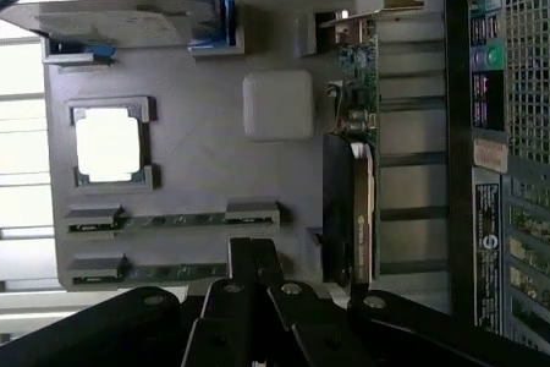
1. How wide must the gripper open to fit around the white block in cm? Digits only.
2.8
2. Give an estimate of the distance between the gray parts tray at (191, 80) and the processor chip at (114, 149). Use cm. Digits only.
7.1
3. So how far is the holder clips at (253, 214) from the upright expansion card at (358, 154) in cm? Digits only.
9.0
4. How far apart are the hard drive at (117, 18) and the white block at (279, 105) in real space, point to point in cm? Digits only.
9.1
